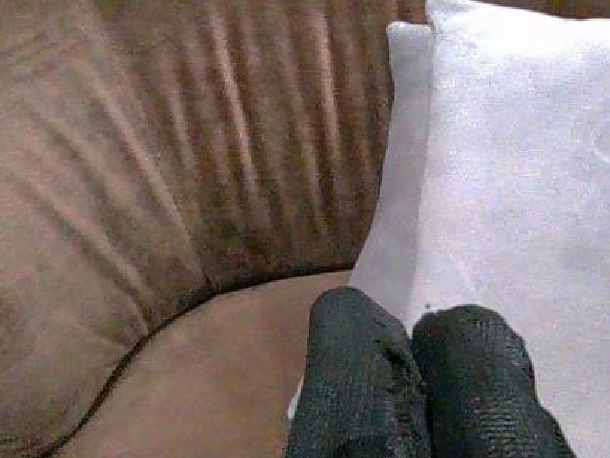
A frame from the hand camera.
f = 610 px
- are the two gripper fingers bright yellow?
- no, they're dark, almost black.
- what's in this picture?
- two dark, textured gripper fingers reach in front of a curved brown sofa with something white and cushion-like on the right.
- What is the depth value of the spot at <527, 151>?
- About 310 mm
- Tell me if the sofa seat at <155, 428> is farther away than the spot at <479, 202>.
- Yes
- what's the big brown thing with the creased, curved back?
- it's a sofa.
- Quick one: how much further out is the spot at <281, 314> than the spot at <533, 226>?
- About 362 mm
